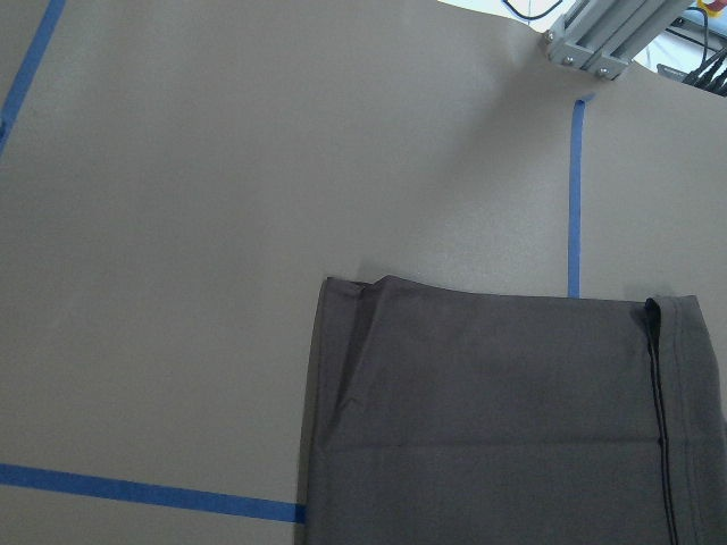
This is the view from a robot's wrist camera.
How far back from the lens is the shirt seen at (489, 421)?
34.5 centimeters
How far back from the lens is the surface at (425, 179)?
38.9 centimeters
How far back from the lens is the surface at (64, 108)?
33.8 centimeters
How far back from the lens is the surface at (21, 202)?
31.5 centimeters
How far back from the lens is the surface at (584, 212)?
41.6 centimeters
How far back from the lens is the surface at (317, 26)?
40.5 centimeters
